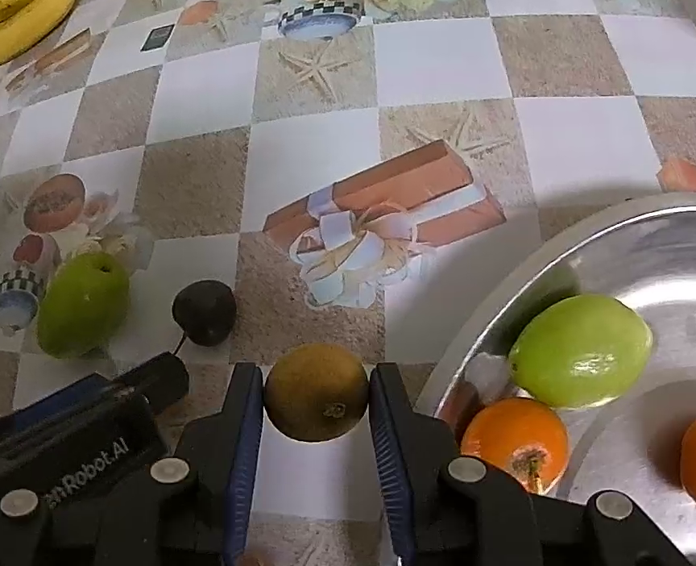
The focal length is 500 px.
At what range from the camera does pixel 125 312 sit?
0.214m

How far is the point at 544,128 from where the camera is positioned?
0.207 m

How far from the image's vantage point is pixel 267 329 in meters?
0.204

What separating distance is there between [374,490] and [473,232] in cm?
10.9

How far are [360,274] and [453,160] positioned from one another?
0.215 feet

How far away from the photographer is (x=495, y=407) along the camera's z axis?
15.1cm

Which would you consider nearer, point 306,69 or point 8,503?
point 8,503

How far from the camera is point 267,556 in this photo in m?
0.172

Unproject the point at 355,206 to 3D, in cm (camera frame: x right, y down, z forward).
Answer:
(0.3, -3.3, 21.3)

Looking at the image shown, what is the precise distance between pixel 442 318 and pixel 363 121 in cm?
10.2

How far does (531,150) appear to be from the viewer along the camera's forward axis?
20.5cm

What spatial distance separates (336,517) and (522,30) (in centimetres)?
24.9

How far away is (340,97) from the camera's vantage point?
234 millimetres

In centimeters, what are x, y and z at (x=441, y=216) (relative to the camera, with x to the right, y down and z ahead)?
(4.0, -2.7, 20.3)

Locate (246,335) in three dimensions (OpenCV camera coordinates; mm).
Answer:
(-42, 23, 205)

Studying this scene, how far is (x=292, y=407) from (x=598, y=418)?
120mm

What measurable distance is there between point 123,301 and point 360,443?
0.401ft

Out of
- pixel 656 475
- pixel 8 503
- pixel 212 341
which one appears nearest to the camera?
pixel 8 503

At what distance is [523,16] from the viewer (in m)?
0.231

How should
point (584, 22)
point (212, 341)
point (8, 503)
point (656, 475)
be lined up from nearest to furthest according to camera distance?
point (8, 503) < point (656, 475) < point (212, 341) < point (584, 22)

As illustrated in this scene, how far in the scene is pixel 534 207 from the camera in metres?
0.196

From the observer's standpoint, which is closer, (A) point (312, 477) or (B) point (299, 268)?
(A) point (312, 477)

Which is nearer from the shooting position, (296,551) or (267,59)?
(296,551)
